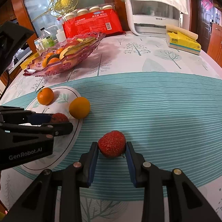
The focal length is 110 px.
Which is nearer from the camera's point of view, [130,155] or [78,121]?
[130,155]

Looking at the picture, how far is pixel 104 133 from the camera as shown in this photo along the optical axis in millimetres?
145

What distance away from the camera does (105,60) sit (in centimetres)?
27.2

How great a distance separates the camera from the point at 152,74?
0.204 metres

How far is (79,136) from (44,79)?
0.263 m

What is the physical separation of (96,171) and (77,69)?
262 mm

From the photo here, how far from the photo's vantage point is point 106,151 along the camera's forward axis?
10.6cm

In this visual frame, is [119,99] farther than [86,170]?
Yes

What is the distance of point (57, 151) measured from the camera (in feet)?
0.453

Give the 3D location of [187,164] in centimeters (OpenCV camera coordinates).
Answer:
(10.1, 6.9, 9.5)

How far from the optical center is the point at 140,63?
0.777ft

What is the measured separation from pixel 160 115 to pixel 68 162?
15.2 cm

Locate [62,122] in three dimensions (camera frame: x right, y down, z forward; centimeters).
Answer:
(-6.8, 1.6, 13.5)

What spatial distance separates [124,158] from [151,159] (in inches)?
1.36

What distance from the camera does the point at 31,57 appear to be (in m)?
0.478

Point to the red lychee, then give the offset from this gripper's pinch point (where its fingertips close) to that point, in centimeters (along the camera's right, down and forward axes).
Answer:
(111, 143), offset (-0.1, -0.9, -2.0)

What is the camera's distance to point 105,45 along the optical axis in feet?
1.164

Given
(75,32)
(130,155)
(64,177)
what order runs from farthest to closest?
(75,32) > (130,155) > (64,177)
